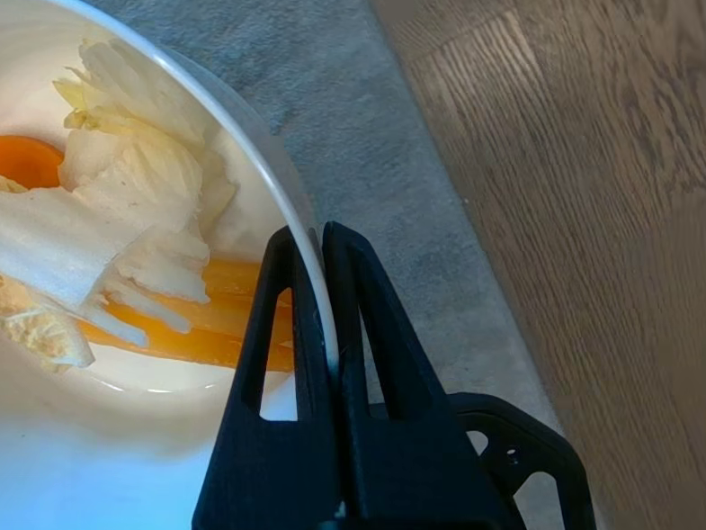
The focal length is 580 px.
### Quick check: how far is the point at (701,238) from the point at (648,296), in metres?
0.091 meters

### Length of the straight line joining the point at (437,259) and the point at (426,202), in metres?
0.077 meters

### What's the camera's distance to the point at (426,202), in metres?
0.746 meters

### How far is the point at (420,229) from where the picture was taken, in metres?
0.755 meters

